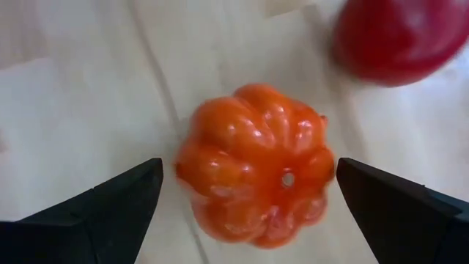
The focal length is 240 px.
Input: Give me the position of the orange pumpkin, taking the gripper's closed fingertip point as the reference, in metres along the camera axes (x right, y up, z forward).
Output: (-0.002, 0.005, -0.011)
